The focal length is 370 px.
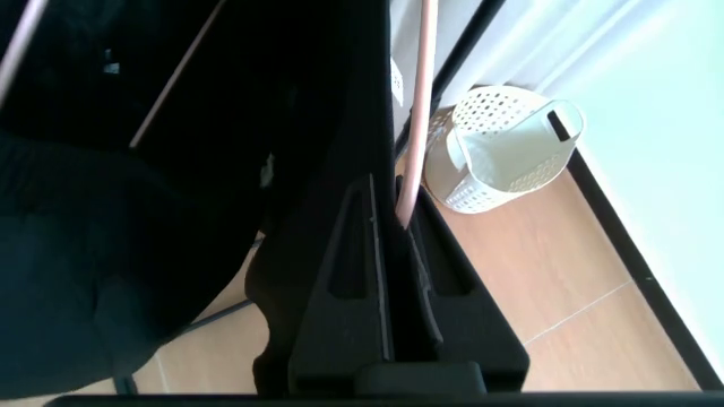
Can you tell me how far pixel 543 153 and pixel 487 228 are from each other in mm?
342

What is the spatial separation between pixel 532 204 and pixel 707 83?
0.640 m

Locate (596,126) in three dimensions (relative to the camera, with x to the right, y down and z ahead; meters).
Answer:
(0.926, -0.302, 1.411)

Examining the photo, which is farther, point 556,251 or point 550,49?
point 556,251

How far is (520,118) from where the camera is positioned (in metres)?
1.326

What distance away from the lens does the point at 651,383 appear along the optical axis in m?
1.293

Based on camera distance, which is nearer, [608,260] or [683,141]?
[683,141]

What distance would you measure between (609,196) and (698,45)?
592 millimetres

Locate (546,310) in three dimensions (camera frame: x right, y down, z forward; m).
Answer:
(0.694, 0.392, 1.340)

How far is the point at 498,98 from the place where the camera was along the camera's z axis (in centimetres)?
125.5

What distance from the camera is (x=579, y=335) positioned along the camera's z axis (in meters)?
1.329

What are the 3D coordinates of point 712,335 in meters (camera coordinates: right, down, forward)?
(1.201, 0.446, 1.233)

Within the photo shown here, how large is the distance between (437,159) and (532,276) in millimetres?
582

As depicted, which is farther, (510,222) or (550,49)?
(510,222)

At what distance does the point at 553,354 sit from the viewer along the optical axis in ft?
4.225

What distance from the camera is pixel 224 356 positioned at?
1110 mm

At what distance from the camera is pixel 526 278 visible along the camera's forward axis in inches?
53.97

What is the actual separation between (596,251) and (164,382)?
1608 mm

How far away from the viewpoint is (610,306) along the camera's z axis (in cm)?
138.8

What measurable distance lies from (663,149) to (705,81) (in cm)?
23.6

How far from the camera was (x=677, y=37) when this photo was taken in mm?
1075
